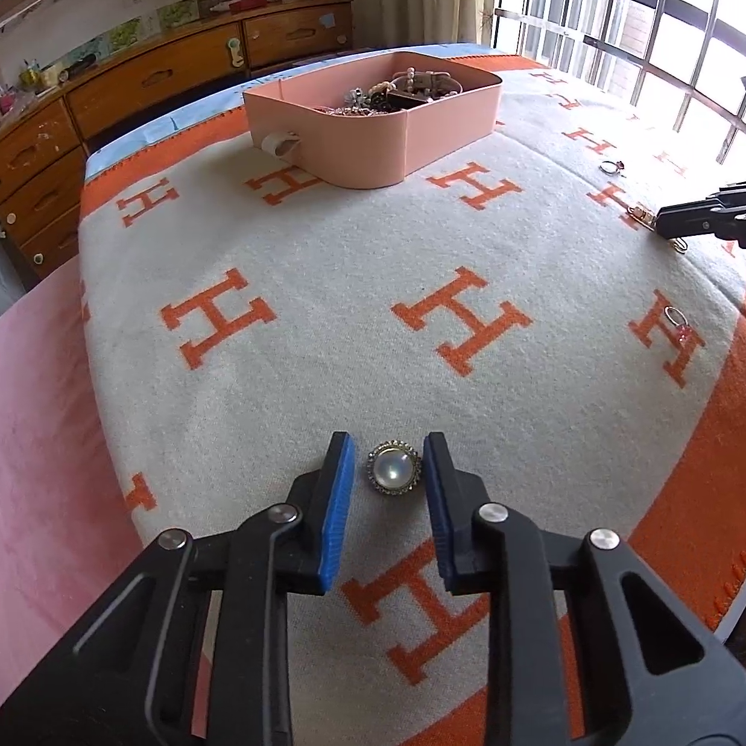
[request] Planning a pinch grasp: is the round pearl brooch narrower than the 40 millimeters finger gap? (yes/no)
[reply] Yes.
[request] From where the camera stands, is the round pearl brooch or the pink jewelry box closer?
[reply] The round pearl brooch is in front.
[request] Okay, the wooden dresser versus the pin: which one's closer to the camera?
[reply] Should be the pin.
